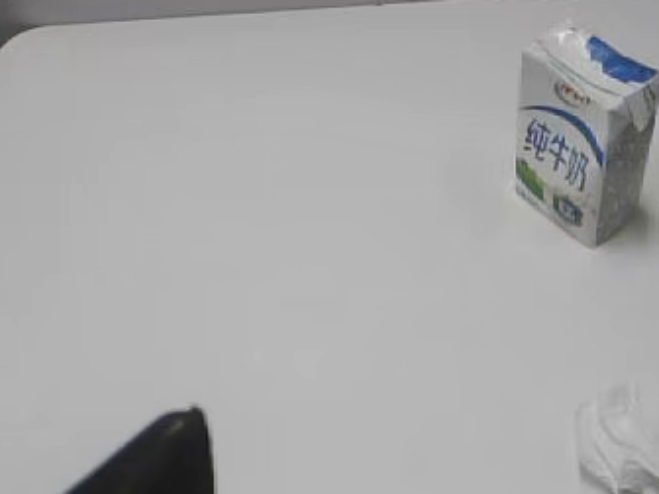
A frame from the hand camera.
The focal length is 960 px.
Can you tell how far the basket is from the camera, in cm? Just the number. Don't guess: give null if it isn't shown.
null
